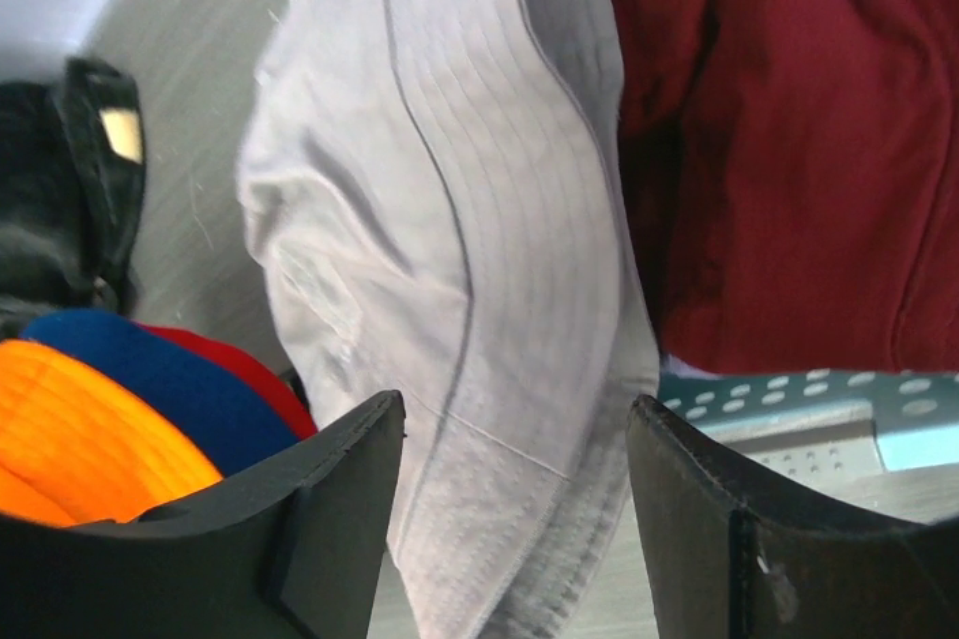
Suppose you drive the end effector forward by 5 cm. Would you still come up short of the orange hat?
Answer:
No.
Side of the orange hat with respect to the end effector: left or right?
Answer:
Left.
